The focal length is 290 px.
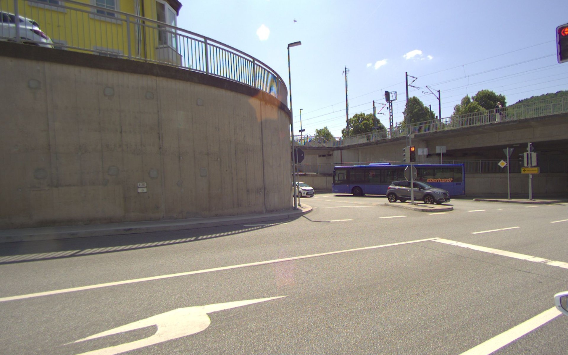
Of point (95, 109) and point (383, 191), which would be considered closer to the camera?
point (95, 109)

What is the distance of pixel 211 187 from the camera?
32.9ft

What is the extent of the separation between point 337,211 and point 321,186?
25580 millimetres

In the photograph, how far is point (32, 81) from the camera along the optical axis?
7.26 m

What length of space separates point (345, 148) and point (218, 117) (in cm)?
3083

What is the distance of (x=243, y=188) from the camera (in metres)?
11.2

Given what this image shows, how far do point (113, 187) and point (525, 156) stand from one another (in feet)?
136

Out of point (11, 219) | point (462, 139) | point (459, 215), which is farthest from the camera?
point (462, 139)

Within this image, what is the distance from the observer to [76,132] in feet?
25.4

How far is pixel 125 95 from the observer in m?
8.42

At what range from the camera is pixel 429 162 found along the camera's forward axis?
1038 inches

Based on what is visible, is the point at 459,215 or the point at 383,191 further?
the point at 383,191

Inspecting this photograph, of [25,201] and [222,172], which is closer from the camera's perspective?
[25,201]

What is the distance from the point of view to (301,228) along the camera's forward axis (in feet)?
26.9

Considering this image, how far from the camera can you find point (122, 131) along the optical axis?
8.31m

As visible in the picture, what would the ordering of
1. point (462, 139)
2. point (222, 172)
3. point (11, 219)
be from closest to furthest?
point (11, 219) → point (222, 172) → point (462, 139)

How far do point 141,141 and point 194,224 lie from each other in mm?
2829

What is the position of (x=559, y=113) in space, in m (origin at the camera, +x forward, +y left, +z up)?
(22.07, -20.72, 4.82)

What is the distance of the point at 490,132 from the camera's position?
27.8 m

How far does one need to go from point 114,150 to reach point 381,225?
8.16 metres

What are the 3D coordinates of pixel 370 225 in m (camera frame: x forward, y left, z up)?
(9.05, -2.62, -1.37)

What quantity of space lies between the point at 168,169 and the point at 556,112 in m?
27.9

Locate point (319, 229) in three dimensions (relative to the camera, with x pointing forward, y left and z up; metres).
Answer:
(8.06, -0.92, -1.32)
